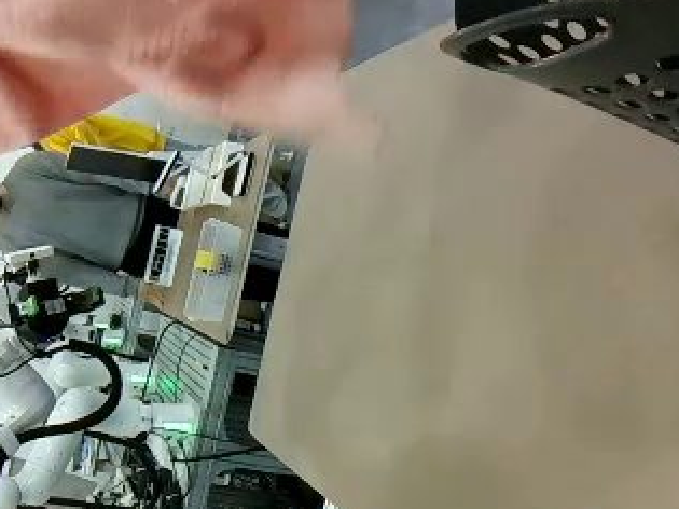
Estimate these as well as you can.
camera proximity the point at column 341, row 182 vs the point at column 236, row 242 = the point at column 341, row 182
measured distance the point at column 184, row 234 to the point at column 341, row 182 = 170 centimetres
which farther the point at column 184, row 234 or the point at column 305, row 197 = the point at column 184, row 234
lens-to-point at column 421, row 346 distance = 80 centimetres
sensor-to-point at column 606, row 199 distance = 59 centimetres
